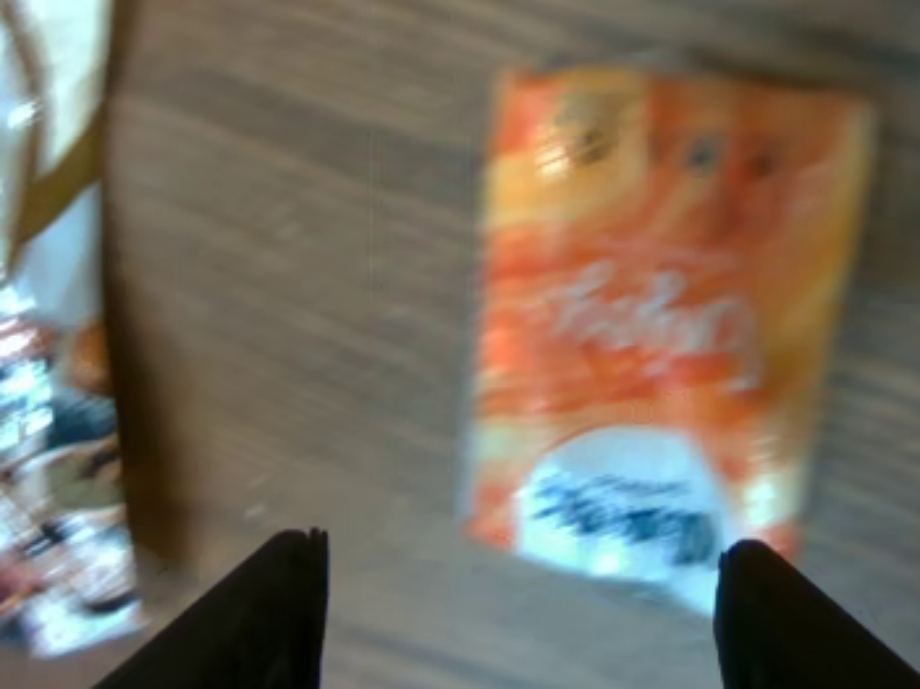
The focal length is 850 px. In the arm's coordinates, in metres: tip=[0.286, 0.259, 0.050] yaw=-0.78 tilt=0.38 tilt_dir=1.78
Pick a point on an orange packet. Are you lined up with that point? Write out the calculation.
Orange packet: pixel (677, 182)
Where the gripper would land: (599, 456)
Offset right in the image ≈ 0.009 m
Offset up in the image ≈ 0.042 m
Image right, in the arm's axes = (cos(yaw), sin(yaw)) = (cos(-0.78), sin(-0.78)) = (0.711, -0.703)
Image up, in the arm's axes = (-sin(yaw), cos(yaw)) = (0.703, 0.711)
Move = offset right × image right + offset up × image up = 0.009 × (0.711, -0.703) + 0.042 × (0.703, 0.711) = (0.036, 0.024) m
Target = tip + move = (0.286, 0.259) + (0.036, 0.024) = (0.322, 0.283) m
Distance to move = √(0.036² + 0.024²) = 0.043 m
Lined up (within 0.02 m)? 0.043 ≥ 0.02, so no
